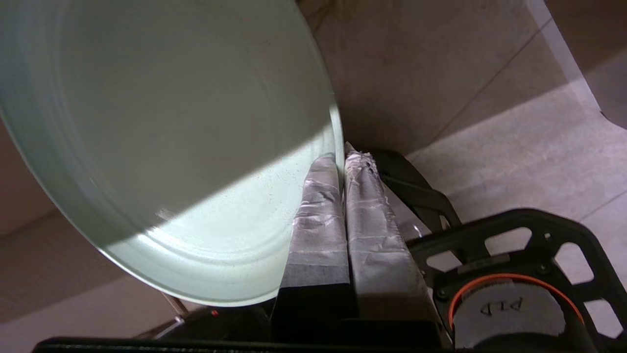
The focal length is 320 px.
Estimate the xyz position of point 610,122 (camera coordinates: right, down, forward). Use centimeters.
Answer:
(53.1, -9.9, 55.8)

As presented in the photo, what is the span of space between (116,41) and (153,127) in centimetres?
4.5

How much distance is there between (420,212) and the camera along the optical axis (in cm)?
51.4

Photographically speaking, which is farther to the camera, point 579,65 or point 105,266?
point 105,266

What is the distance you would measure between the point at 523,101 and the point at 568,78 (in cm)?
7.4

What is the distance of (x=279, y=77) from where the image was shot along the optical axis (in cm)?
13.7

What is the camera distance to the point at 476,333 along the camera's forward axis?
0.705 ft

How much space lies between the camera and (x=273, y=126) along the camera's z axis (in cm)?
15.2

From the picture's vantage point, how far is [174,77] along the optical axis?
0.529 feet

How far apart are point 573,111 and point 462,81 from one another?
201mm

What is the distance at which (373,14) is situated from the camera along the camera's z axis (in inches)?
23.77

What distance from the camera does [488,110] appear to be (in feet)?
2.007

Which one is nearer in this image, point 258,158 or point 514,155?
point 258,158

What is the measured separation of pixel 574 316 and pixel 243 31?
0.906 ft

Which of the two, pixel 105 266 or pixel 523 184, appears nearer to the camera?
pixel 523 184

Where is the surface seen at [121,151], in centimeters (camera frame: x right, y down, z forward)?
(-11.3, -1.6, 18.4)

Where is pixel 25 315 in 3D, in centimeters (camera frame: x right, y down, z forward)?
(-83.3, 39.5, 91.4)

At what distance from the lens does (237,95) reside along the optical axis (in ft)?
0.503

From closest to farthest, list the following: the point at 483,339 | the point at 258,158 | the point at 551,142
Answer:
the point at 258,158, the point at 483,339, the point at 551,142

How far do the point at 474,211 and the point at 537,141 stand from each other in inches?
7.41

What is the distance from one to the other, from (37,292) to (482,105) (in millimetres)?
1229

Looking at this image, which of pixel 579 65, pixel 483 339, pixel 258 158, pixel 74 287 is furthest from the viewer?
pixel 74 287

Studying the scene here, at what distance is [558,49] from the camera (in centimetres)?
53.6
